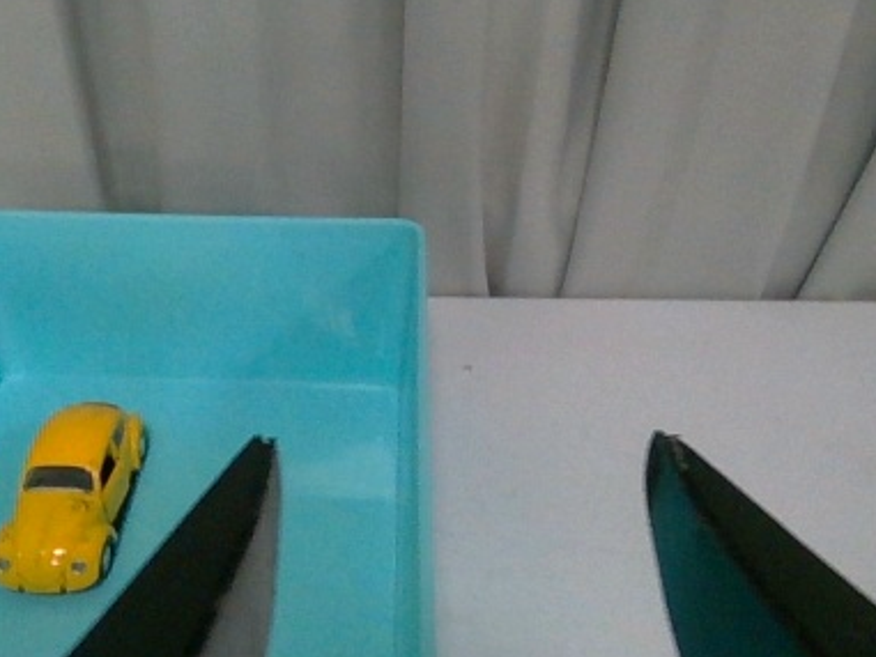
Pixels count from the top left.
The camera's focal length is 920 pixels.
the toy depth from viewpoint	39.3cm
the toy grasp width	4.4cm
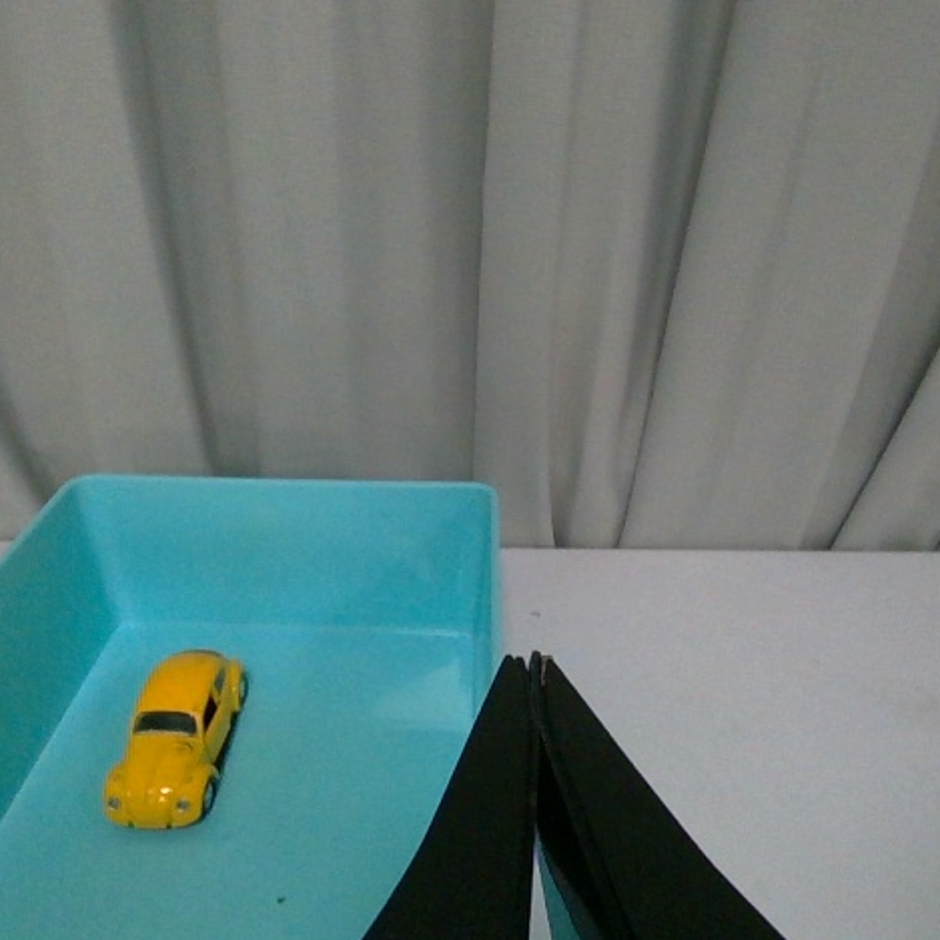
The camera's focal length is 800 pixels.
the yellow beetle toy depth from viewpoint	37.8cm
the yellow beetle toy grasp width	4.4cm
